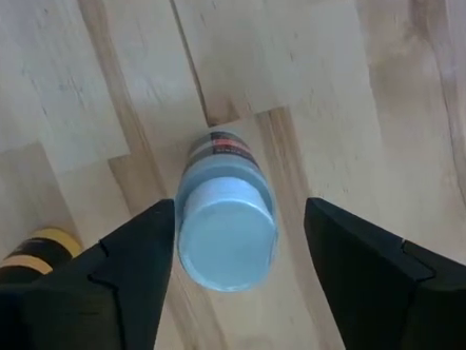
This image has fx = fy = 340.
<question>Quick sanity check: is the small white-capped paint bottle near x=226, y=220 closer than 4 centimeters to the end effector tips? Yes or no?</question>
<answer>Yes</answer>
